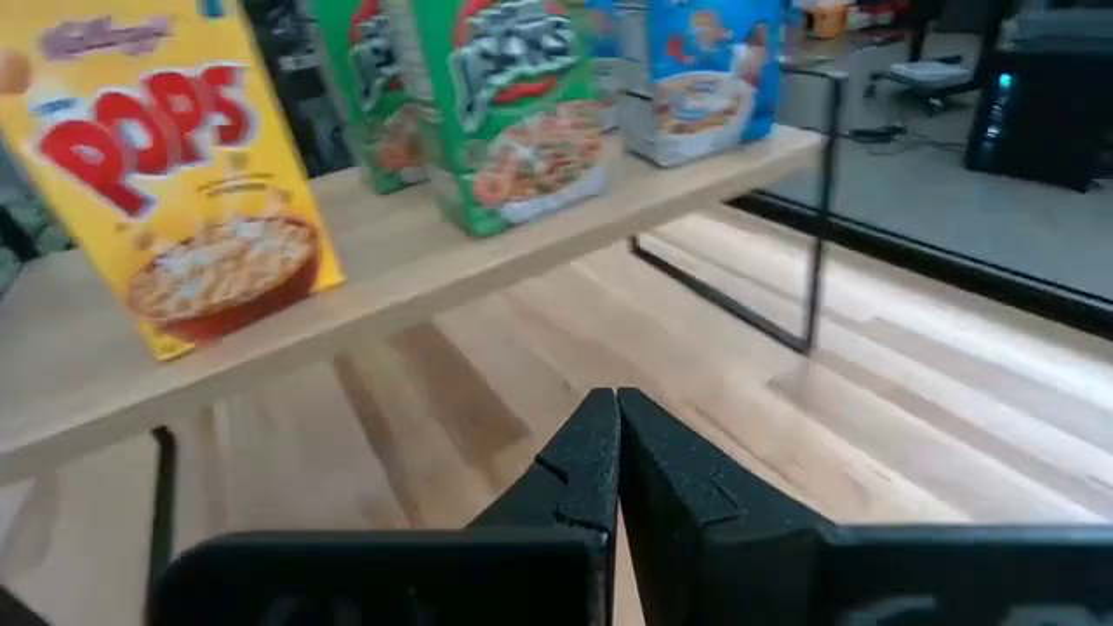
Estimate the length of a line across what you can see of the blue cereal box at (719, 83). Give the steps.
Actual size: about 8.5 cm
Opposite edges: (621, 83), (776, 83)
Size in pixels = 776 - 621 = 155 px
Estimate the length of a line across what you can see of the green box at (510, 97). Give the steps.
Actual size: about 8.0 cm
Opposite edges: (424, 121), (592, 76)
Size in pixels = sqrt((592 - 424)^2 + (121 - 76)^2) = 174 px
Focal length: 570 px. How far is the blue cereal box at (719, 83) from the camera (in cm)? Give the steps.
Distance from the camera = focal length * actual size / size in pixels = 570 * 8.5 / 155 = 31.3 cm
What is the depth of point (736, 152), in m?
0.32
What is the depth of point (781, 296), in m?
0.44
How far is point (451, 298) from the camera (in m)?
0.23
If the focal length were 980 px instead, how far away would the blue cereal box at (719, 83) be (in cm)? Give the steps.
Distance from the camera = focal length * actual size / size in pixels = 980 * 8.5 / 155 = 53.7 cm
